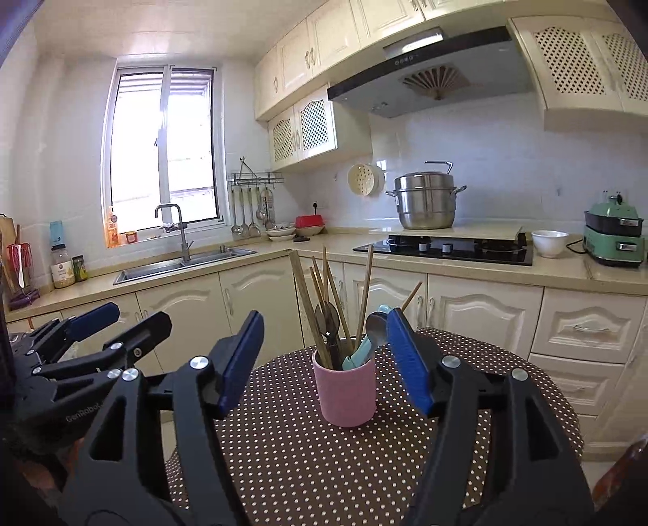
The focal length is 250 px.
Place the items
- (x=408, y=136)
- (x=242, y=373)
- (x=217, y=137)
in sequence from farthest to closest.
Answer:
1. (x=217, y=137)
2. (x=408, y=136)
3. (x=242, y=373)

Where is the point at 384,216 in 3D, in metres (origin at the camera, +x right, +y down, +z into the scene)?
(0.370, -0.214, 1.545)

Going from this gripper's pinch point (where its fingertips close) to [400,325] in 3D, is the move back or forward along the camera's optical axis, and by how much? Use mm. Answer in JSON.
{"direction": "back", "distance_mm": 26}

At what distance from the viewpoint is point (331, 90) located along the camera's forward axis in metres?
1.01

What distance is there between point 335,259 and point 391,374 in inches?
29.39

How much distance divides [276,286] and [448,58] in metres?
1.34

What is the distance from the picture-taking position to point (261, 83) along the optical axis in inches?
62.06

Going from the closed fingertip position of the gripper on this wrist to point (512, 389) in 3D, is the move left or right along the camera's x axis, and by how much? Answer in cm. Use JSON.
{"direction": "right", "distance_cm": 6.1}

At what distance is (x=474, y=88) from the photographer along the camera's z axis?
33.56 inches

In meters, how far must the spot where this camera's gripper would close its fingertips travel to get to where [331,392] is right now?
0.20

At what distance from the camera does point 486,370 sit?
328 millimetres

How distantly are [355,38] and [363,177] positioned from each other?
900 millimetres

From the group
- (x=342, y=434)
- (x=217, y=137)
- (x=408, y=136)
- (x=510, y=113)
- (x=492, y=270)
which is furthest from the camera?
(x=217, y=137)

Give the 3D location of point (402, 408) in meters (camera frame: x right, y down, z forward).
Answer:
(0.113, 0.232, 0.298)

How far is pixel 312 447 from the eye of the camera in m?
0.24

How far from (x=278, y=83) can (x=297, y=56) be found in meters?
0.26

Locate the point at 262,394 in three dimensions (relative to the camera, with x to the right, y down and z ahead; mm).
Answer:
(-104, 240, 356)

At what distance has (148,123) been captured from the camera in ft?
4.22

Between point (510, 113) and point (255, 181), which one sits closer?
point (510, 113)

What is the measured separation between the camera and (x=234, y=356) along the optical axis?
0.08 meters

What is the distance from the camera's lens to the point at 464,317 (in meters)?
0.70

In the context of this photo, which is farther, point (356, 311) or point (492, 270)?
point (356, 311)

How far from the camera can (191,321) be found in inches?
39.73

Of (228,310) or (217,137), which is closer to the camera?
(228,310)

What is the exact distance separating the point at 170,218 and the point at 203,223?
0.25 meters

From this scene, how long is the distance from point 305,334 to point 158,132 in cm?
171.0

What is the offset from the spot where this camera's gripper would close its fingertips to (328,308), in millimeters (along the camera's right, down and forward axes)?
(3, 43, 204)
